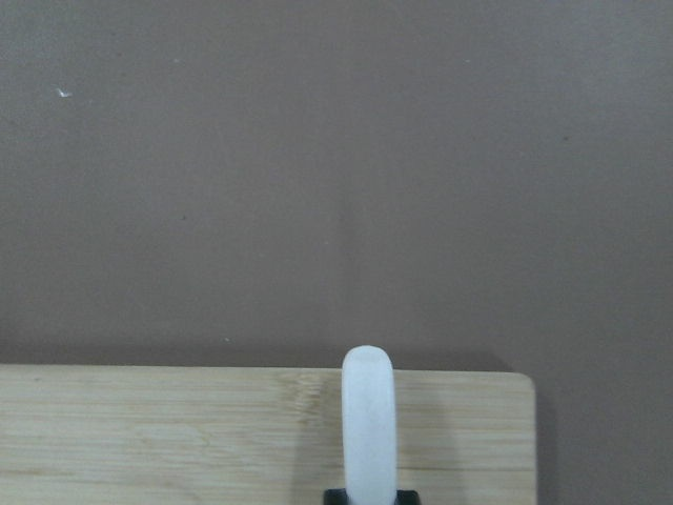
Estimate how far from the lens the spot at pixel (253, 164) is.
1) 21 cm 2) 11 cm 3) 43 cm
1
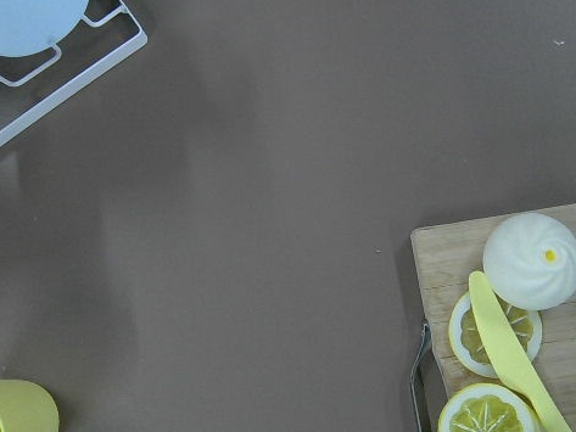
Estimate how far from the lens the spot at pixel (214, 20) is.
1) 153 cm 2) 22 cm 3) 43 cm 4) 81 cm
3
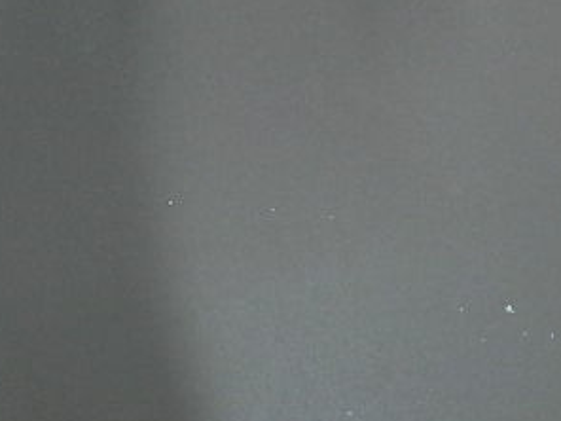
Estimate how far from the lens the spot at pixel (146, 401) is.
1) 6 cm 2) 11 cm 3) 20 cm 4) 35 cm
4
